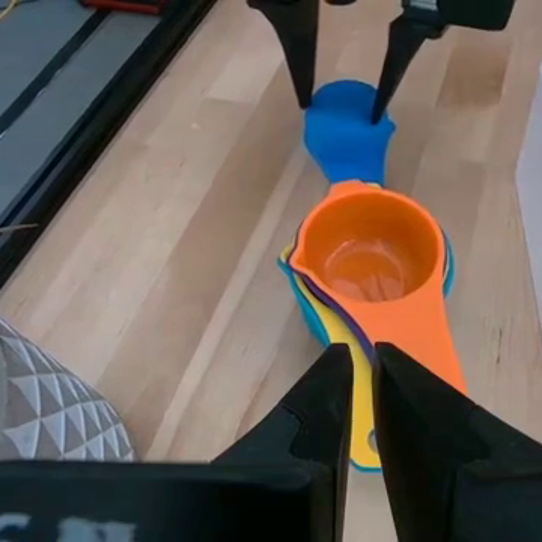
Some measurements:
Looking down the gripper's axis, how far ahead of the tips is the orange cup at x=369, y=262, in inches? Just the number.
6.4
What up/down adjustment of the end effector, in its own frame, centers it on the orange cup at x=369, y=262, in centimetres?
down by 3.0
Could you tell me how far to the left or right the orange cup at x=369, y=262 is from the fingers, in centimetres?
right by 2.1
